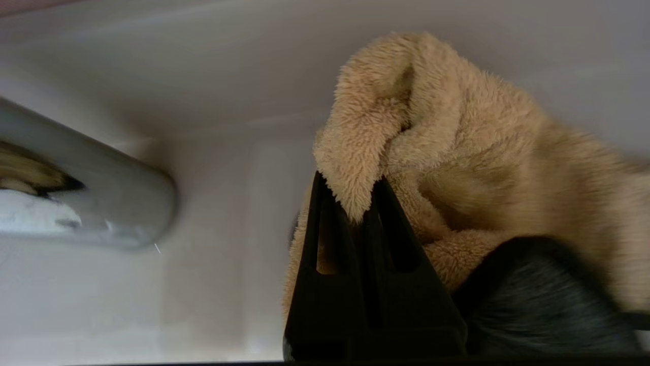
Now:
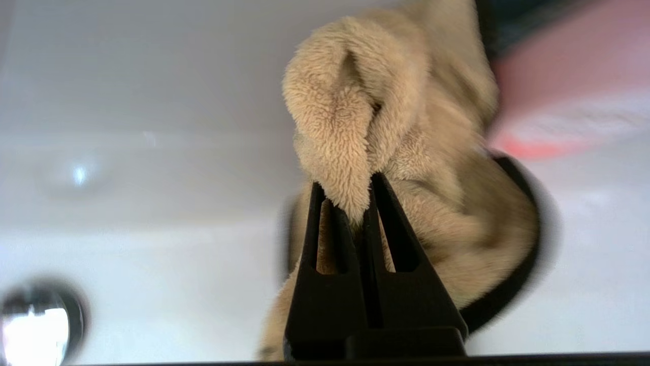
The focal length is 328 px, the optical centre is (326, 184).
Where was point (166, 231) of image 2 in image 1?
out of view
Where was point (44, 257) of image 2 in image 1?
out of view
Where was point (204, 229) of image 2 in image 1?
out of view
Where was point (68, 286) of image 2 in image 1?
out of view
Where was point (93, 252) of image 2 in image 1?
out of view
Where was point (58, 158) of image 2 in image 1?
[249, 312]
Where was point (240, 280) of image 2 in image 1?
out of view
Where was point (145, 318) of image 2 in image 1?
out of view
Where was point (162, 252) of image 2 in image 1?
out of view
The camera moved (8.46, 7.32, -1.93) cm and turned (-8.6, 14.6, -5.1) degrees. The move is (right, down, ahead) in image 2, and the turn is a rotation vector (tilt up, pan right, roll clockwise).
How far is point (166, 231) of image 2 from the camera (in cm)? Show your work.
Match in image 1: out of view, so can't triangulate
Depth by eye ≈ 26.0 cm
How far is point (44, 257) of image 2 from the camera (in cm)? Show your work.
Match in image 1: out of view, so can't triangulate
Depth by eye ≈ 25.3 cm
